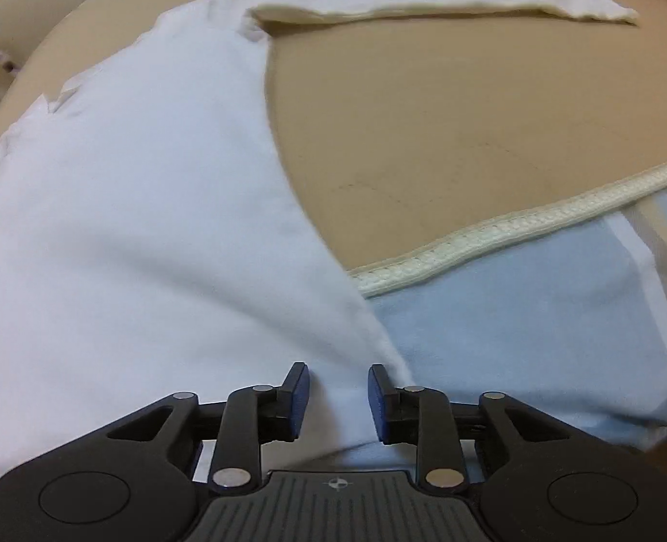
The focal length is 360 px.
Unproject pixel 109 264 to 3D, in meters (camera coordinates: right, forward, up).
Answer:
(-0.156, 0.218, 0.006)

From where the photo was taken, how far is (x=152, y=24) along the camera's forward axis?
1.406ft

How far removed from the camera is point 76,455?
52 mm

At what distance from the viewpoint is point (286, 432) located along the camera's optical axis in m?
0.091

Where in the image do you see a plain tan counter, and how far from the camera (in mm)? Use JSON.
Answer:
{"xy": [464, 124], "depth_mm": 211}

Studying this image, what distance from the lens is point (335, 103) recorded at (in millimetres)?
240

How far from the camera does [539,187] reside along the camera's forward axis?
7.19 inches

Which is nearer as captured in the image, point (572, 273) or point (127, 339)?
point (572, 273)

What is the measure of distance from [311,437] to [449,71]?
25.9 cm

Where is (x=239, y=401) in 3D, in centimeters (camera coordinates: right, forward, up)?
(-2.5, 9.0, -3.4)

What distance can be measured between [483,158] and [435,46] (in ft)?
0.432

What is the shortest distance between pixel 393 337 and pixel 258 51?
27.7 centimetres

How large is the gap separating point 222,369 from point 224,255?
0.066 metres

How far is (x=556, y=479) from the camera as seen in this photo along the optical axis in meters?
0.048

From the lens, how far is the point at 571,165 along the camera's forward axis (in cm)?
18.4

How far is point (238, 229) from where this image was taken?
0.204m

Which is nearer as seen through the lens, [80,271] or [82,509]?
[82,509]

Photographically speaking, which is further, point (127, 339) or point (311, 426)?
point (127, 339)
